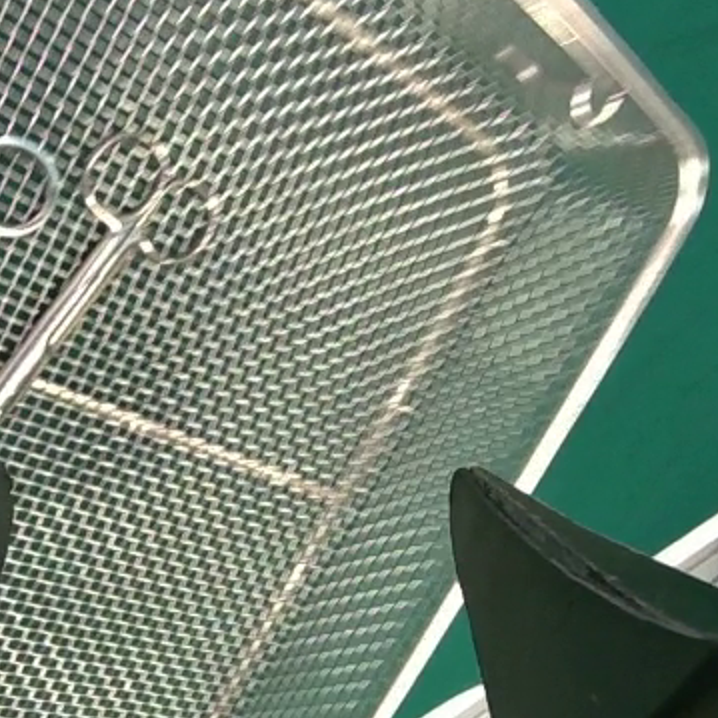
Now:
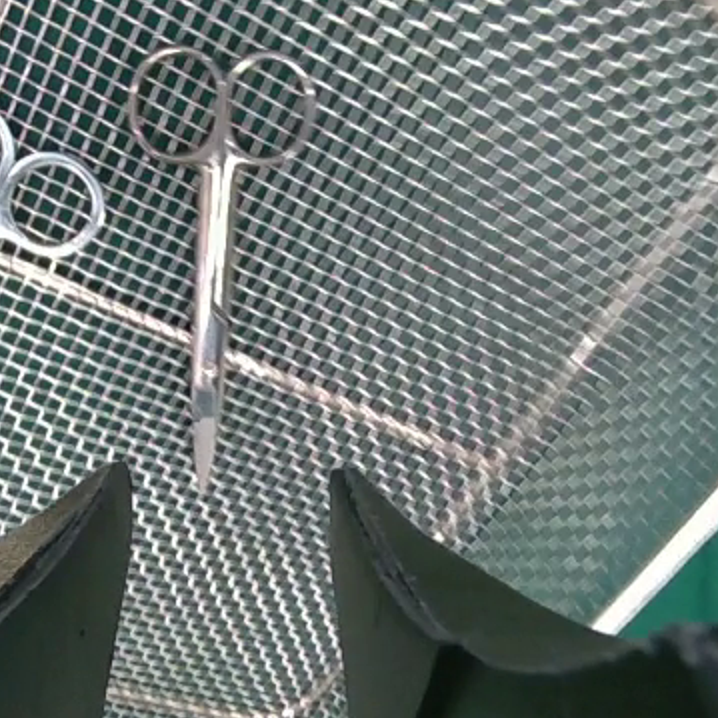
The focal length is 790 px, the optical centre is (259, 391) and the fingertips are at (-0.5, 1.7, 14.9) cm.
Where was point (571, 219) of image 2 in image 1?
[381, 288]
